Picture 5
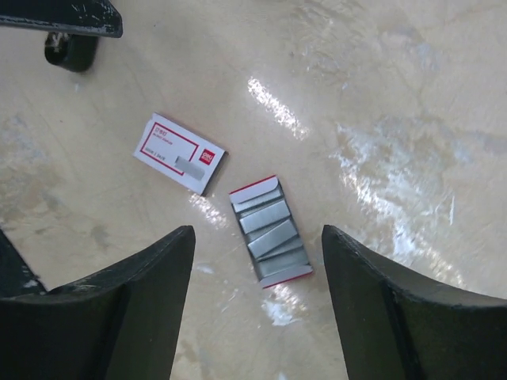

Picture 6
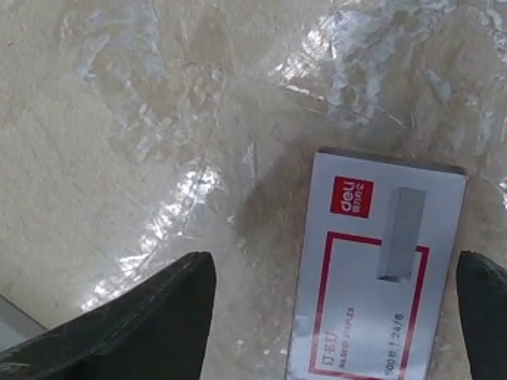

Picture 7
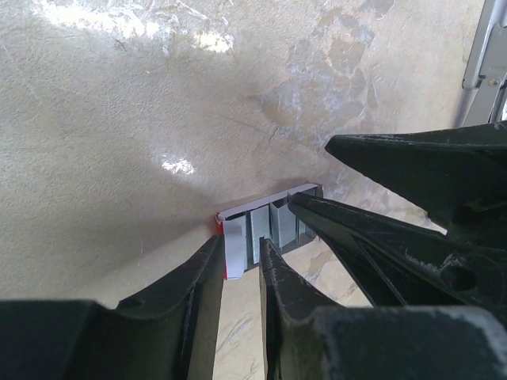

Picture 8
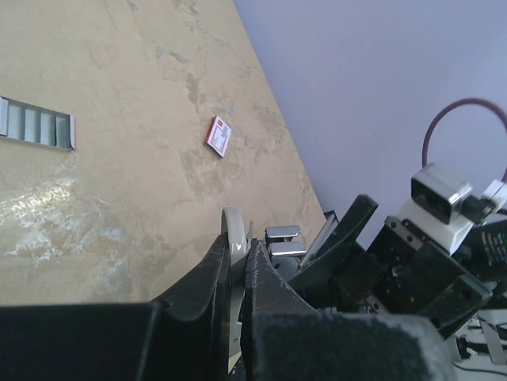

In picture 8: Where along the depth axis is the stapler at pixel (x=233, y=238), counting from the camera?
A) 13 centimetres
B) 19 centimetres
A
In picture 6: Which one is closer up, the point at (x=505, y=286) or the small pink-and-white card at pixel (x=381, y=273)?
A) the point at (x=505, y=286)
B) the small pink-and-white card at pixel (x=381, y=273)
A
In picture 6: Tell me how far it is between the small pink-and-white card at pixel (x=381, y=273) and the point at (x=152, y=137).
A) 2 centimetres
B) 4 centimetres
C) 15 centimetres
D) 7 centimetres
D
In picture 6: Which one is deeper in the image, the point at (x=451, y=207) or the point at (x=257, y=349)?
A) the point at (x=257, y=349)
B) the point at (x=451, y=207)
A
